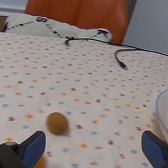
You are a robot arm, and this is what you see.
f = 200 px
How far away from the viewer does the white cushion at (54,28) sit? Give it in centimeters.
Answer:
80.6
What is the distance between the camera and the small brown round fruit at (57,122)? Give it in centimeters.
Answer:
22.7
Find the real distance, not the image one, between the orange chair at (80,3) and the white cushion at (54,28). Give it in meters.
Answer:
0.206
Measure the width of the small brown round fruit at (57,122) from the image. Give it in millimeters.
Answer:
25
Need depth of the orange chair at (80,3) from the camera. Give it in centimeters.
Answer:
89.4
